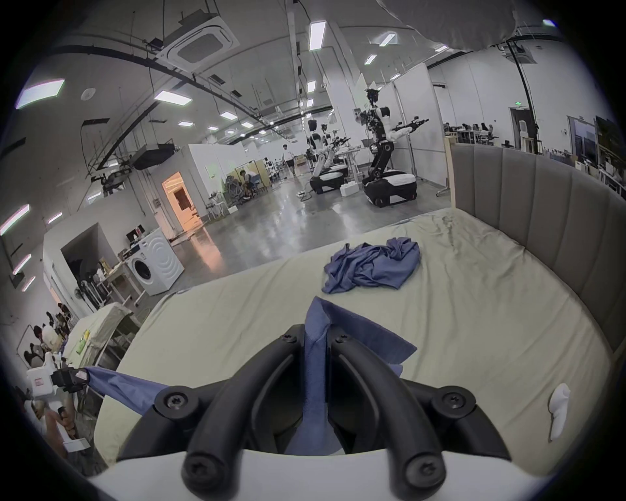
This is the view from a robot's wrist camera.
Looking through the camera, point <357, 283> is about 590 millimetres away.
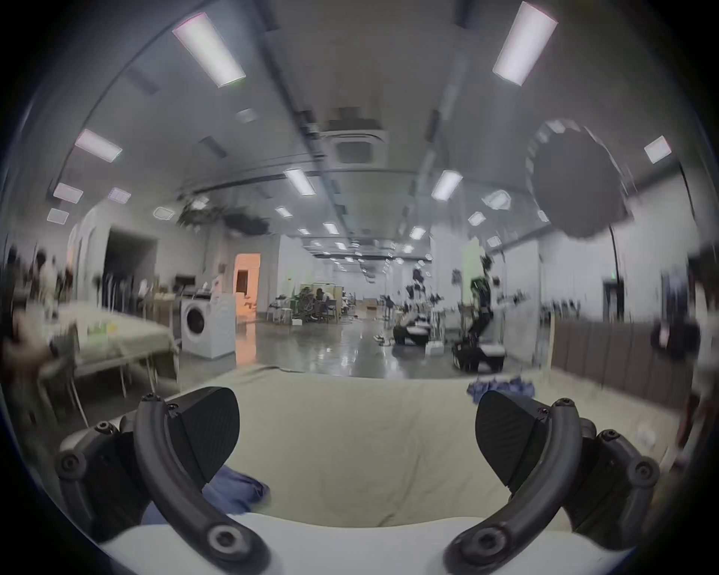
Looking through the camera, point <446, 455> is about 458 millimetres away.
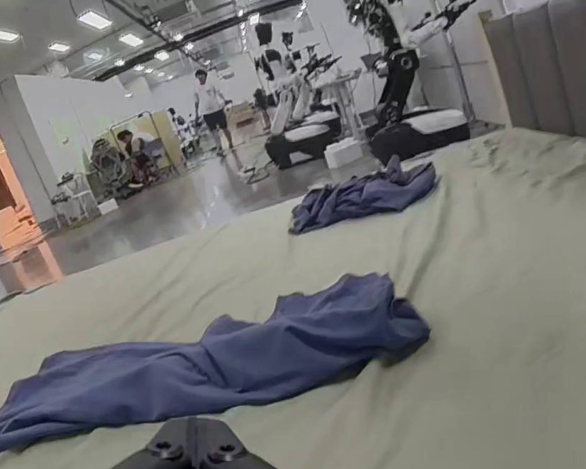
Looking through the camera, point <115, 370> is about 467 millimetres away.
